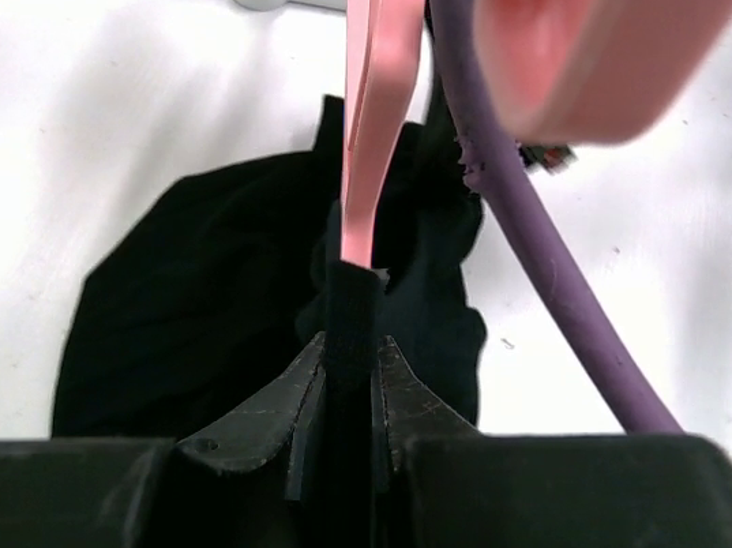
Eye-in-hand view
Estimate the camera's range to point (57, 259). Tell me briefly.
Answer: Close to 0.361 meters.
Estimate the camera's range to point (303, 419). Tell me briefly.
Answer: Close to 0.089 meters.
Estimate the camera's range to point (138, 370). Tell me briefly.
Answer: Close to 0.316 meters.
